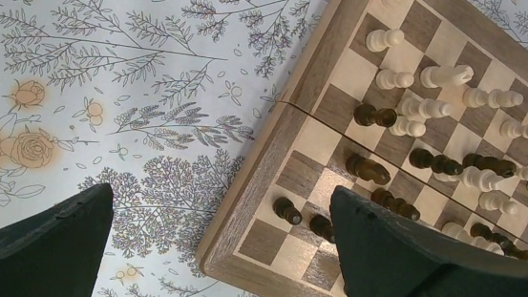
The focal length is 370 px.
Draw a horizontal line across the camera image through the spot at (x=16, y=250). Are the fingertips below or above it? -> In the camera image, the fingertips are above the spot at (x=16, y=250).
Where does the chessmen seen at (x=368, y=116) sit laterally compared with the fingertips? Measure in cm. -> About 10.9 centimetres right, I think.
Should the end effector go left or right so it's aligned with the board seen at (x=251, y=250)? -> Right!
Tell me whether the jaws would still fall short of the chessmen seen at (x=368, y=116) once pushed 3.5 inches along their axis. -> Yes.
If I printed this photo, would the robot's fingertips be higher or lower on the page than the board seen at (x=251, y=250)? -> In the photo, the robot's fingertips appear higher than the board seen at (x=251, y=250).
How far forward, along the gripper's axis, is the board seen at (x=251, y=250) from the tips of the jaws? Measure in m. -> 0.042 metres forward.
